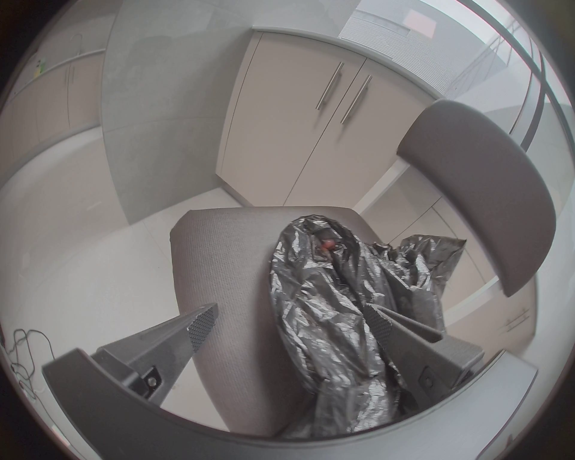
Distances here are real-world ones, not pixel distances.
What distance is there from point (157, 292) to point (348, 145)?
2.491ft

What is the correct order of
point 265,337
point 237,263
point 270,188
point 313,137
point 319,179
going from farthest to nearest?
point 270,188, point 319,179, point 313,137, point 237,263, point 265,337

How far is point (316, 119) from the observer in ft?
1.28

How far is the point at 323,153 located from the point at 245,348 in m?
0.49

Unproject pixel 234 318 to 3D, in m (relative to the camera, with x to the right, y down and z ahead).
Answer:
(-0.043, 0.072, 0.112)

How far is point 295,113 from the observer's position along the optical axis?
0.41m

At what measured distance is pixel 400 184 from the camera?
358 mm

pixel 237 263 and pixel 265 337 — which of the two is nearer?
pixel 265 337

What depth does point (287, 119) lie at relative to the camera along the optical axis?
0.43m

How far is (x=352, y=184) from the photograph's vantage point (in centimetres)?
43.5

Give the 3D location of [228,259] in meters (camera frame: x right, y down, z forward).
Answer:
(-0.060, 0.030, 0.151)

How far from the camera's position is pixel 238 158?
0.61m

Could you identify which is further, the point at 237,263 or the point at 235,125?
the point at 235,125

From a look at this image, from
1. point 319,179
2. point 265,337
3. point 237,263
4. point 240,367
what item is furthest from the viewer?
point 319,179

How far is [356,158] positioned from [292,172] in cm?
21.9

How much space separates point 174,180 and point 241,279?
0.65m

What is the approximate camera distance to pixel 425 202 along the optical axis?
338 millimetres

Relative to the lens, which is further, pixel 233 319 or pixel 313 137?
pixel 313 137

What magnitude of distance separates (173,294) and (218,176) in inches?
24.35

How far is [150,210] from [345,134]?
80.2 cm

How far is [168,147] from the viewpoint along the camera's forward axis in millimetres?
425

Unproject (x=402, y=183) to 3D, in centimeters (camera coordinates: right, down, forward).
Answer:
(31.3, -12.9, 35.5)

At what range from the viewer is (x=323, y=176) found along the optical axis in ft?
1.55
